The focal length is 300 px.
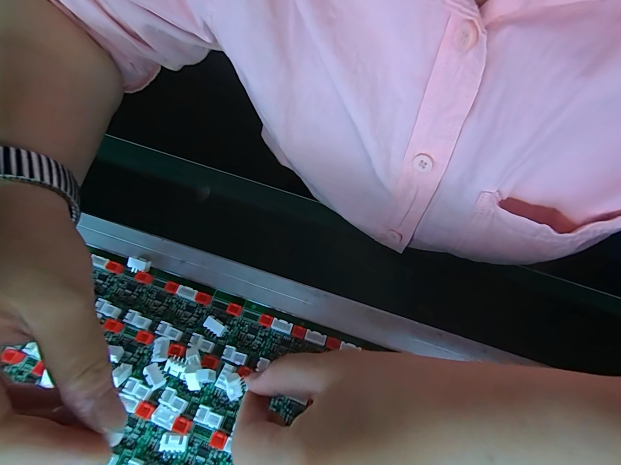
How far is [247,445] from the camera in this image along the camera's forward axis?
0.389ft

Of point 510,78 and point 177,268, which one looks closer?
point 510,78

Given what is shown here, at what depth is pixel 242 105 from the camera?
66.0cm

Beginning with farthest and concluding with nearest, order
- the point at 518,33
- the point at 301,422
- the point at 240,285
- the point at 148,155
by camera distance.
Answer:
the point at 148,155 > the point at 240,285 > the point at 518,33 > the point at 301,422

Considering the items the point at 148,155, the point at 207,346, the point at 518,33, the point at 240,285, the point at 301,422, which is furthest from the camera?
the point at 148,155

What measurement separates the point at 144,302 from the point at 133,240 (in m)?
0.049

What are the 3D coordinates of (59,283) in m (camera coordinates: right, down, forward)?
(-0.104, 0.021, 0.124)

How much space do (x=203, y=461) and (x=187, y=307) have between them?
0.085m

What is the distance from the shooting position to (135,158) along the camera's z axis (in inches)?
9.84

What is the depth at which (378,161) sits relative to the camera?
8.04 inches

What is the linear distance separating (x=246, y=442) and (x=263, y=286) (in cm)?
9.6

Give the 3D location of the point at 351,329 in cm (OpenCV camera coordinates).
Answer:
(2.6, 6.2, 19.4)

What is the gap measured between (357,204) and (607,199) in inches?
5.74

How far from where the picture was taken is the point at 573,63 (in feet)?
0.400

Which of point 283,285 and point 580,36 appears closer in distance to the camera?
point 580,36

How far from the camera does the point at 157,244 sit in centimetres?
21.6

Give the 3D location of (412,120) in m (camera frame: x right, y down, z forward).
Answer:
(0.062, -0.068, 0.182)

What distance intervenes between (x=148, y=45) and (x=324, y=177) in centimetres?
16.4

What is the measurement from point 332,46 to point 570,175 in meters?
0.147

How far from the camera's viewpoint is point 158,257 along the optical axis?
0.696ft

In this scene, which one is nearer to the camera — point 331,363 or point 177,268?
point 331,363

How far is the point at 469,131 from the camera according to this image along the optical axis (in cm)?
16.9

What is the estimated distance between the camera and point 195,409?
0.561 feet
